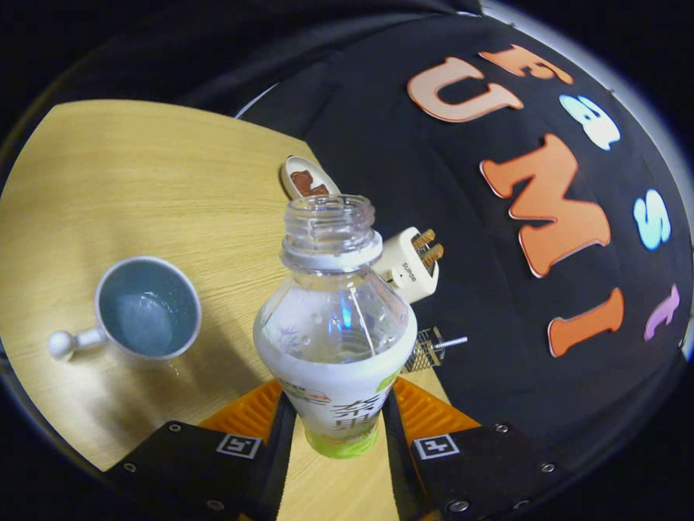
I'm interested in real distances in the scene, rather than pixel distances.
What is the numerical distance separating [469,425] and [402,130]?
0.77m

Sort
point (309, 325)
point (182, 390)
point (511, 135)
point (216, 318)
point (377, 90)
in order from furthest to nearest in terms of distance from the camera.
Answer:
point (377, 90) → point (511, 135) → point (216, 318) → point (182, 390) → point (309, 325)

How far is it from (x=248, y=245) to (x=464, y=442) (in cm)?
37.0

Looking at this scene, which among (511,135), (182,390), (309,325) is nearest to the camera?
(309,325)

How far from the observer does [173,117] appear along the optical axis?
312mm

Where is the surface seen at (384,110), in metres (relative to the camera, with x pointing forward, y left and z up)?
(0.651, -0.119, 0.538)

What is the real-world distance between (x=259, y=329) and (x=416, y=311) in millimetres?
649

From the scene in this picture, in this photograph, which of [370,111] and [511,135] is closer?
[511,135]

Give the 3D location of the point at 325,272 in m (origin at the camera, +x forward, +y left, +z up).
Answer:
(0.075, 0.006, -0.004)

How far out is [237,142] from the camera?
1.505ft

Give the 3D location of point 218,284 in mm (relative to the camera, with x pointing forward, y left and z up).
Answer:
(284, 158, -32)

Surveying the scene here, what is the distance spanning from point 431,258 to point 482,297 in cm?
26.8

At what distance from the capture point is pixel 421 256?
1.453ft

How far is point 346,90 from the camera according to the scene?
2.290ft

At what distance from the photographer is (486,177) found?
54.6cm

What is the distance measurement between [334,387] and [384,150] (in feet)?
2.43

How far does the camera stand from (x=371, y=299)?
3.30 inches

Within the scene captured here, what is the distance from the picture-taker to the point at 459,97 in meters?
0.53

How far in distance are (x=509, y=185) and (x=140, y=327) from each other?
0.75m

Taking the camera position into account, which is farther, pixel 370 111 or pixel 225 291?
pixel 370 111

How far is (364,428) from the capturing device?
110 millimetres

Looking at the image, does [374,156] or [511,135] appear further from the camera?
[374,156]

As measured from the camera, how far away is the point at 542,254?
49.5 centimetres
